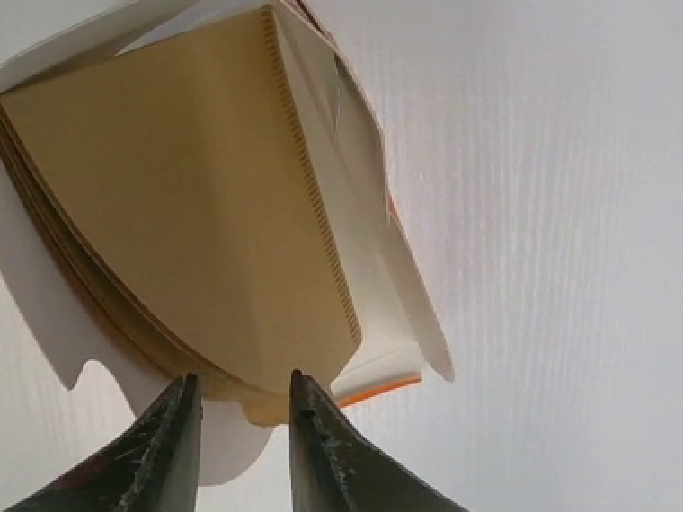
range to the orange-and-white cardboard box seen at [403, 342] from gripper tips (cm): 11.6
